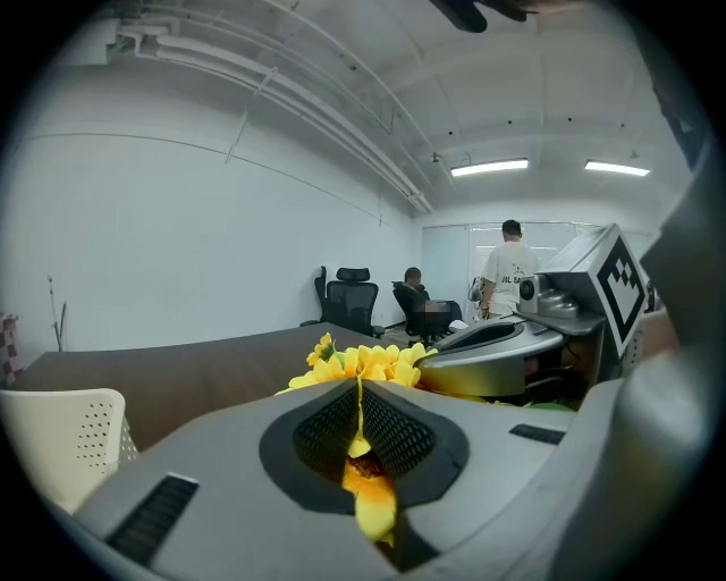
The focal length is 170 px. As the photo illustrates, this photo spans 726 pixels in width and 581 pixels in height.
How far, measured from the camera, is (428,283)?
11.446 feet

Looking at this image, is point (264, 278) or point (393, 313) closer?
point (264, 278)

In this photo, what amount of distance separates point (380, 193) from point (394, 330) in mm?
2493

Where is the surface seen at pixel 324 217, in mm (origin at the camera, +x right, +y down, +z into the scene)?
(-459, -877, 1943)

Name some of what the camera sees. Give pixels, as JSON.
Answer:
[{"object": "blooms", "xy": [357, 364]}, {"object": "standing person", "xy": [509, 274]}]

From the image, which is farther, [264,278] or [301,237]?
[301,237]

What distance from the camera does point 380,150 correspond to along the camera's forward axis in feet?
5.73

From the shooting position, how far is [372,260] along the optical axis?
2.69m

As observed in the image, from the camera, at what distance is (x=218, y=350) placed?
40.4 cm

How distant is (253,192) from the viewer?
1.30 metres

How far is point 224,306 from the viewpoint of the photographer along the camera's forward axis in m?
1.24

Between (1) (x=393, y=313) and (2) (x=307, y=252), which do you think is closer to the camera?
(2) (x=307, y=252)

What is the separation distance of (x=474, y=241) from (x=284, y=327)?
3.47 metres

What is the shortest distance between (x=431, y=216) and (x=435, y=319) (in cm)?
245.2

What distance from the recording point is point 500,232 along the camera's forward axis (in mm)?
2587

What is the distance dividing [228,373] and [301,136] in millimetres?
2353

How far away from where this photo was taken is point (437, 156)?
6.061ft

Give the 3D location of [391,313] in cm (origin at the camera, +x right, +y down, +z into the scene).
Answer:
(54.9, 45.3, 323.8)
